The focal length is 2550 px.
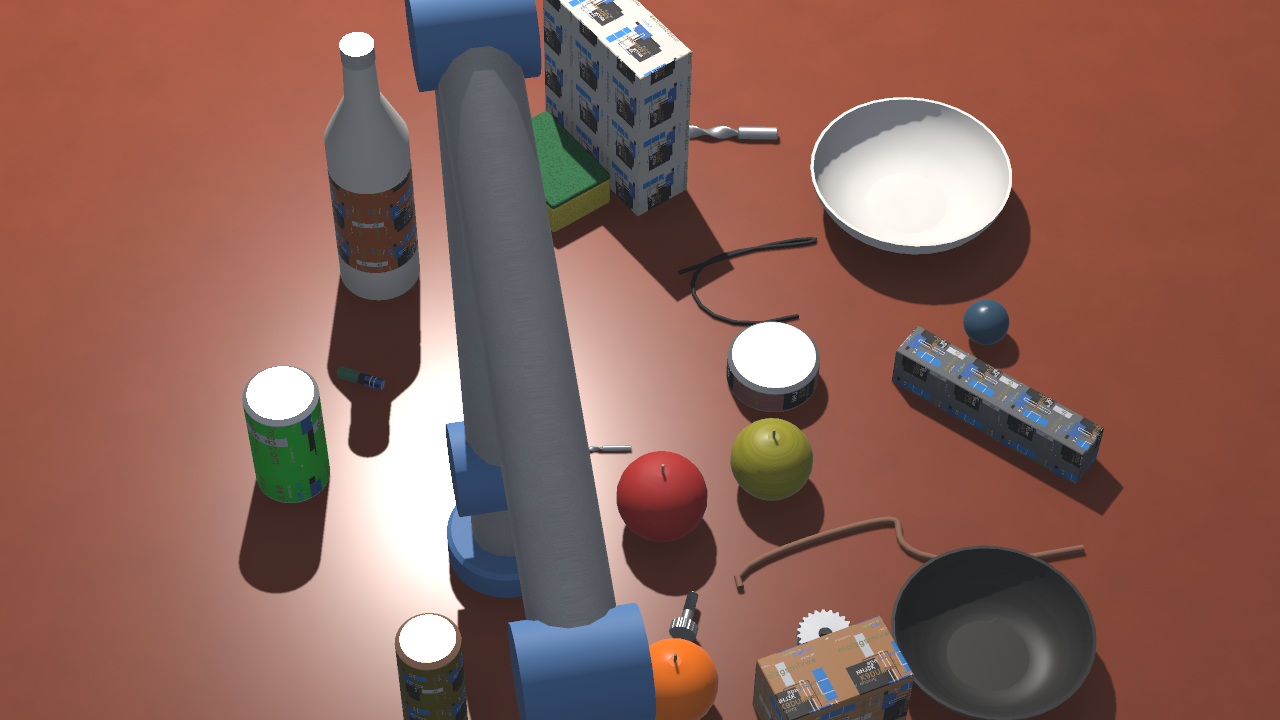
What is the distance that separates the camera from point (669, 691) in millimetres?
2088

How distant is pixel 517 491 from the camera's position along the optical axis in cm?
172.6

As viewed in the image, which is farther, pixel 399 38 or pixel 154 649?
pixel 399 38

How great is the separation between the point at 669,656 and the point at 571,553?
1.363 ft

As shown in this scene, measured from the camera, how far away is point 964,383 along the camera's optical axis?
230.7 cm

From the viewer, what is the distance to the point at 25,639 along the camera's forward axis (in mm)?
2182

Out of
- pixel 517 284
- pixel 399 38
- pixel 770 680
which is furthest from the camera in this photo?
pixel 399 38

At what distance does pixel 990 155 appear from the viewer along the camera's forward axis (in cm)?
249.5

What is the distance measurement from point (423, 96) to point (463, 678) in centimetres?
73.8

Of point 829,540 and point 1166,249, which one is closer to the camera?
point 829,540

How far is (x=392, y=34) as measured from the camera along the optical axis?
2.638 m

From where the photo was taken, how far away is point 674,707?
2091 mm

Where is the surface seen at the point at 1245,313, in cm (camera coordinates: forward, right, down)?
(242.2, 57.4, -4.4)

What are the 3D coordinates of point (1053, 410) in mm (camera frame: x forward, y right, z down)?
(2289, 370, 45)

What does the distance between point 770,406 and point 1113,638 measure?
374mm

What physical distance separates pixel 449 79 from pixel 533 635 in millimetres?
399

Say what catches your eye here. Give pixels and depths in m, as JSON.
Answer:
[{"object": "box", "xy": [836, 678], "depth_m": 2.084}, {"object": "can", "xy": [773, 366], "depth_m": 2.330}]

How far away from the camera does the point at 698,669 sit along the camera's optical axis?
209.8 cm
